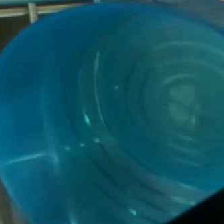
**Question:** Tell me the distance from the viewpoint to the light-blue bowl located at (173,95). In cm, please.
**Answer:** The light-blue bowl located at (173,95) sits about 19.5cm away.

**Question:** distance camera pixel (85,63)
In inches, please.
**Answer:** It's 7.7in away.

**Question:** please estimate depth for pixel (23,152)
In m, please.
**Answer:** About 0.203m from the camera.

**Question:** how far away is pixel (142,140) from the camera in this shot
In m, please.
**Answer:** I'd say 0.210m.

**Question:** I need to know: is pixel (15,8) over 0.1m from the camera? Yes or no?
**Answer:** yes

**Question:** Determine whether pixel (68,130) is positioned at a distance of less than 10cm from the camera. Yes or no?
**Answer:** no

